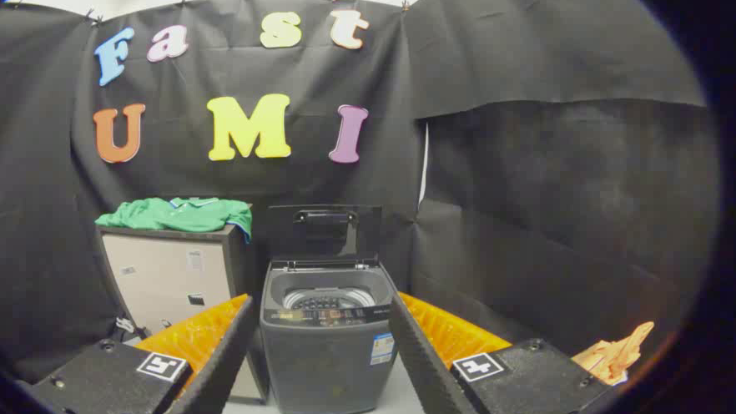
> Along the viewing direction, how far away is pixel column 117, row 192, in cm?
84.1 cm.
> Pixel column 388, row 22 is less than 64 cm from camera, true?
Nope.
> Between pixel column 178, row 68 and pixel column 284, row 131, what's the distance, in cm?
63.7 cm.
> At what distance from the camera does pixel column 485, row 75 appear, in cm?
70.3 cm.
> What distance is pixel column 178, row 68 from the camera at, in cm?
80.8 cm.
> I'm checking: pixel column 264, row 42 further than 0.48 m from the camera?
Yep.
